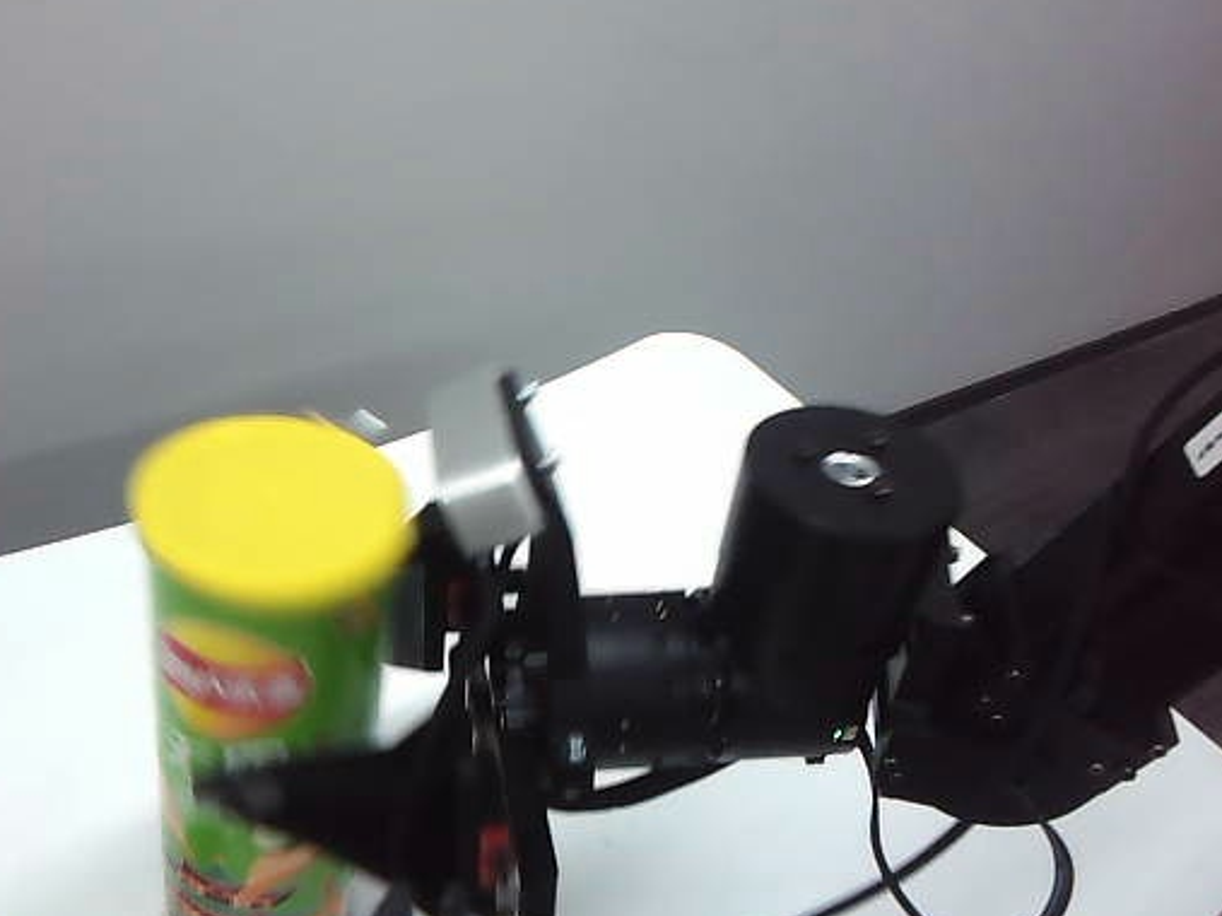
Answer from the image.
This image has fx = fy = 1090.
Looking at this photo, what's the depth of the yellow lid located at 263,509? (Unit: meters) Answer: 0.287m
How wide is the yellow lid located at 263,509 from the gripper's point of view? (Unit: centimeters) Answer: 7.0cm
